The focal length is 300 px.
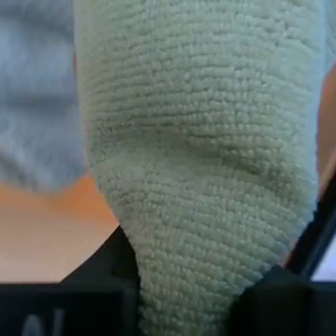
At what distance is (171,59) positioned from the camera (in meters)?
0.062

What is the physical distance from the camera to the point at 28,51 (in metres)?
0.139

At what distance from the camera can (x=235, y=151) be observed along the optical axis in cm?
6.3

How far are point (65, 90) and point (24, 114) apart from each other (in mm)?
26

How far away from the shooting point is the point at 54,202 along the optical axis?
0.699 feet

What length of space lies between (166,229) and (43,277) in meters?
0.204

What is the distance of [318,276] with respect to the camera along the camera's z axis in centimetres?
31.2

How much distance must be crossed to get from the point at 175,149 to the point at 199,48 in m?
0.021

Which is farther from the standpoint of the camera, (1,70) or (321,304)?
(1,70)

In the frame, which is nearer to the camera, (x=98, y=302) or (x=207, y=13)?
(x=98, y=302)

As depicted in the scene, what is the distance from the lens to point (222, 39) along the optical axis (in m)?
0.062

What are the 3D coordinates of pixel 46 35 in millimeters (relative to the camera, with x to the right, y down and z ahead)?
(-59, -65, 144)

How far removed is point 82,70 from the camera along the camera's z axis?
0.237 feet

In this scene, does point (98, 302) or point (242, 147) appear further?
point (242, 147)

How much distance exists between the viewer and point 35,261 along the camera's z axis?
0.221 meters

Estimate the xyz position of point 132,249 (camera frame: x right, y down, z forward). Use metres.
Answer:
(-0.008, 0.019, 0.069)

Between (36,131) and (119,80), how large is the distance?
0.312ft

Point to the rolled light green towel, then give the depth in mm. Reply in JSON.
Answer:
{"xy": [202, 159], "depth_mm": 65}
